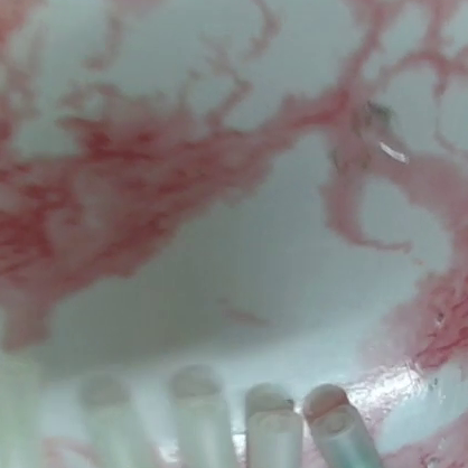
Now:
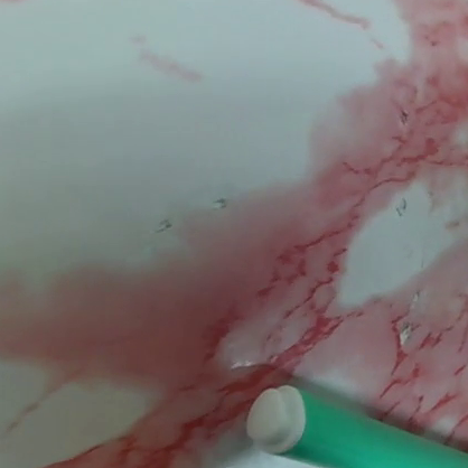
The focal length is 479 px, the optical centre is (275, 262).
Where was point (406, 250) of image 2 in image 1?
[435, 412]
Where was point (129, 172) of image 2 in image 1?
[224, 389]
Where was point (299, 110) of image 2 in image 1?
[347, 333]
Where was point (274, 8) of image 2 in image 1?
[326, 256]
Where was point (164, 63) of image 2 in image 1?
[242, 316]
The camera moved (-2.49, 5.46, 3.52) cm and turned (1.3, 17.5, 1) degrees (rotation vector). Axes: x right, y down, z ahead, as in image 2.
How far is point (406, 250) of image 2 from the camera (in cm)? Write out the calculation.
Match in image 1: (435, 412)
Lens distortion: too large to triangulate
Estimated depth ≈ 11.6 cm
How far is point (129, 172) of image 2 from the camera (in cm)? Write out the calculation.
Match in image 1: (224, 389)
Lens distortion: too large to triangulate
Estimated depth ≈ 8.2 cm
